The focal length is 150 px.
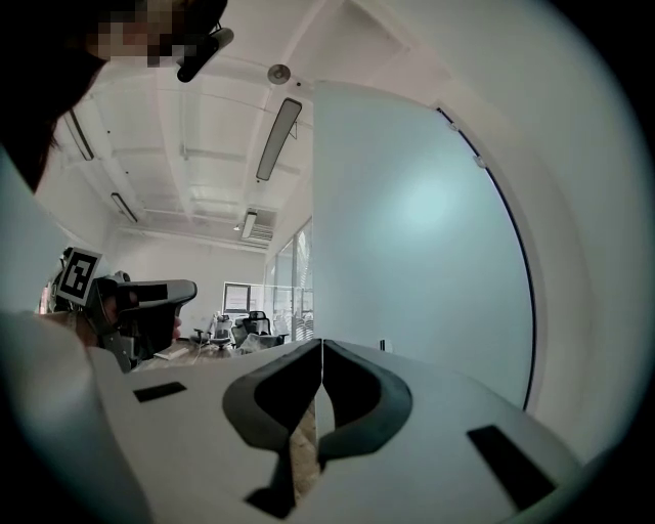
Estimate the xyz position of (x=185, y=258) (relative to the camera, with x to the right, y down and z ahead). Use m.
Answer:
(-4.193, -0.102, 3.685)

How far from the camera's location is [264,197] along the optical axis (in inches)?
139.15

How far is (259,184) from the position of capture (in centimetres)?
311.4

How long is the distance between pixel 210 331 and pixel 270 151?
4286 millimetres

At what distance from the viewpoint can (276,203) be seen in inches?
150.34

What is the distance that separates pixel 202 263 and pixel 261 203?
8.542 ft

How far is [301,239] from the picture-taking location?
2.514 metres

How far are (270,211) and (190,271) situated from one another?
9.873 feet

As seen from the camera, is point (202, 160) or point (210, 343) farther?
point (210, 343)

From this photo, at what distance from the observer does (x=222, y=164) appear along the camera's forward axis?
239.4cm

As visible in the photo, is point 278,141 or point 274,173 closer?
point 278,141

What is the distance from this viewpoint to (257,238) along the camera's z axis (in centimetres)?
434.7

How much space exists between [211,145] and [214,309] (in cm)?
418.1

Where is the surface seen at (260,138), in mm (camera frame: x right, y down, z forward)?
(-1096, -2067, 2067)

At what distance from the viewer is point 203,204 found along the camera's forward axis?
331.4cm

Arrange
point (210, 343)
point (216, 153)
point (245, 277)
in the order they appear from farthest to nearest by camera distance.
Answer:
point (245, 277) → point (210, 343) → point (216, 153)

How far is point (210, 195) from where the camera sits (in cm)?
312.0
